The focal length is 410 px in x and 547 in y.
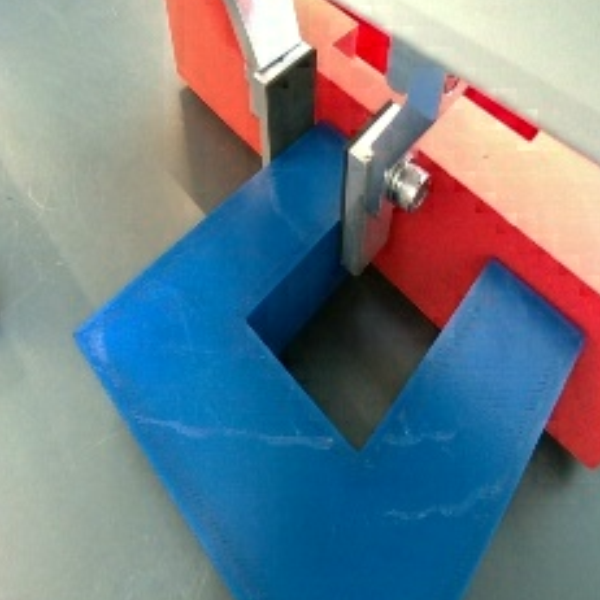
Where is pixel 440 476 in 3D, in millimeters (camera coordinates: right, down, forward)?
(32, 31, 93)

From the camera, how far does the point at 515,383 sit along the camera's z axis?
10.4cm

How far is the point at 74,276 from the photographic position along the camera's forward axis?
0.164 meters

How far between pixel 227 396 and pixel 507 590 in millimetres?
97

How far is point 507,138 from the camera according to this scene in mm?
130

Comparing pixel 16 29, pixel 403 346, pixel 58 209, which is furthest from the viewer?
pixel 16 29

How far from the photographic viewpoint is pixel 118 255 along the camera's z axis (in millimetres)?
170

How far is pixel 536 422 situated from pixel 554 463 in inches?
2.12

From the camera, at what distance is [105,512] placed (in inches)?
5.01

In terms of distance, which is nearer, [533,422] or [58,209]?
[533,422]

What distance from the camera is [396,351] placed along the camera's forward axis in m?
0.156

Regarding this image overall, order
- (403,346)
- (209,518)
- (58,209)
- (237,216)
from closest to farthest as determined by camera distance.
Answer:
(209,518), (237,216), (403,346), (58,209)

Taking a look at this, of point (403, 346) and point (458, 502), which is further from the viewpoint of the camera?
point (403, 346)

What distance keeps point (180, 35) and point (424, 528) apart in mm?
194

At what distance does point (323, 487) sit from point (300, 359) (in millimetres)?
62

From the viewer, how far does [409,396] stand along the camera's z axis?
10.3 cm

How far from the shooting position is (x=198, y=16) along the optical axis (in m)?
0.180

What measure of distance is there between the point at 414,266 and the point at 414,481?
0.236 feet

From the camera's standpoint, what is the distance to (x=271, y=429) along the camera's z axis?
0.099 metres

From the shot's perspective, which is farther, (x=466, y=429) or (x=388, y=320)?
(x=388, y=320)

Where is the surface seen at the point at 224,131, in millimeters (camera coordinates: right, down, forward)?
(-38, -65, 206)

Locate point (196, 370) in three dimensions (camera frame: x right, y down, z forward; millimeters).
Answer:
(-27, 14, 106)
